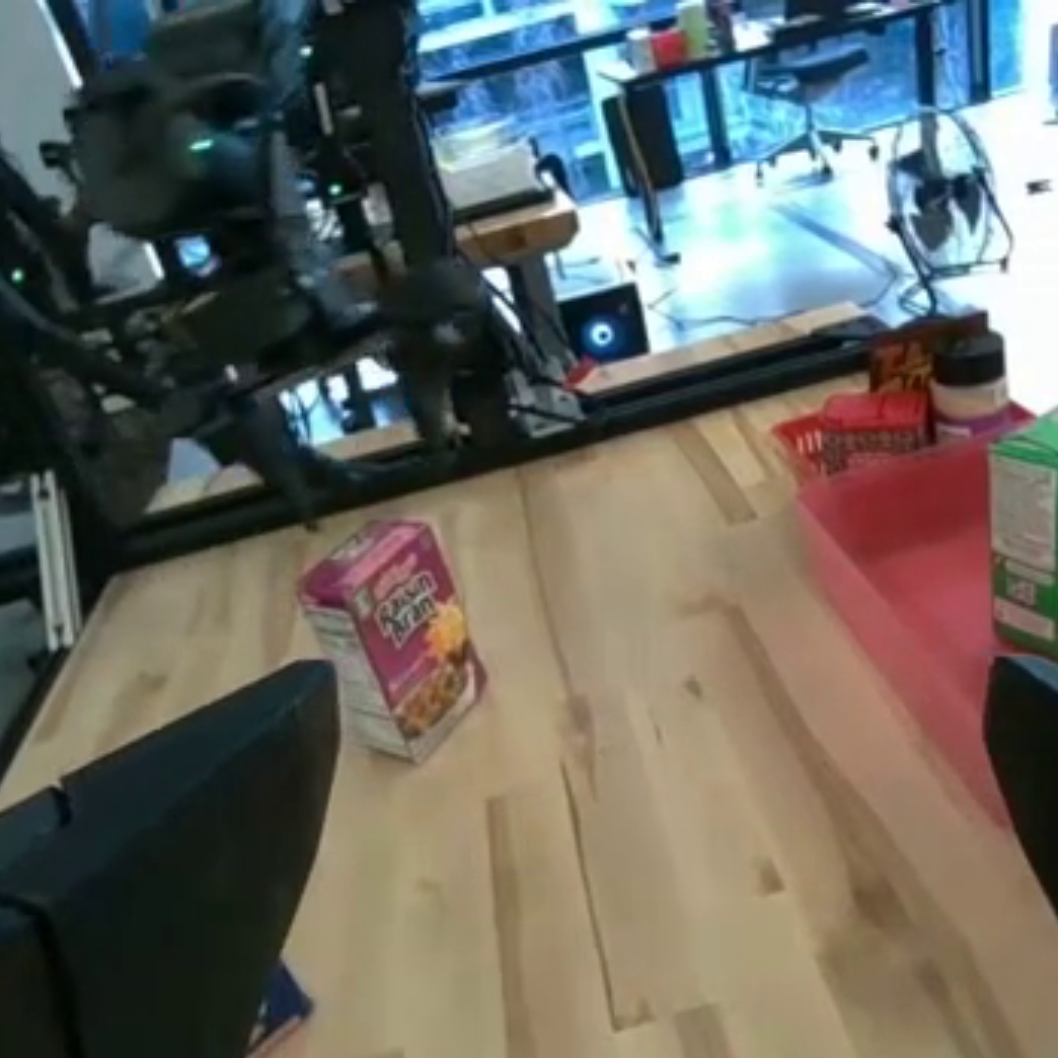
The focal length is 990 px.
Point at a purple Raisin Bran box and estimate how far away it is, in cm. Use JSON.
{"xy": [378, 591], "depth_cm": 52.5}
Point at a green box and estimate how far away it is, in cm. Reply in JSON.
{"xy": [1047, 451], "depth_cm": 46.9}
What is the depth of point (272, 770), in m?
0.09
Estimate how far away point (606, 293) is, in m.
2.53
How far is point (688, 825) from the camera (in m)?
0.48
